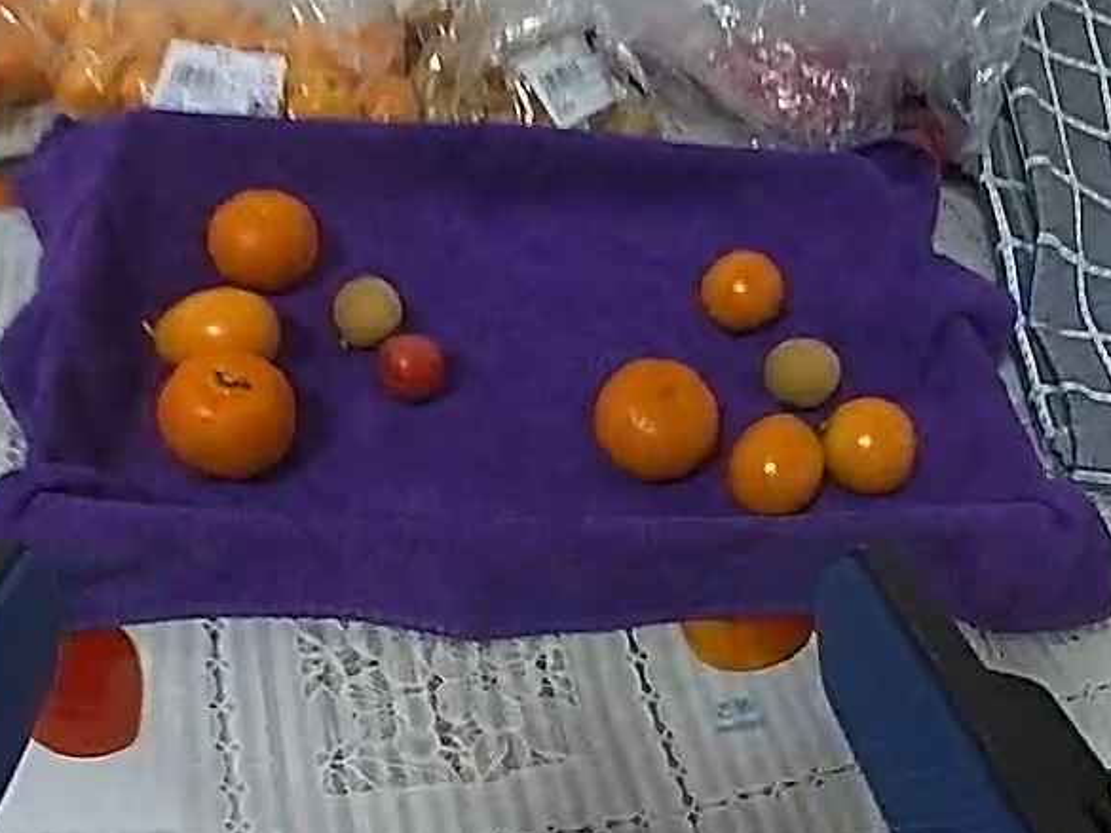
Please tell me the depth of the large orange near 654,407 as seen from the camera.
Estimated at 37.3 centimetres.
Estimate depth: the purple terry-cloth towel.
It's 47.7 centimetres away.
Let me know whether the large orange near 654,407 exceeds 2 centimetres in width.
yes
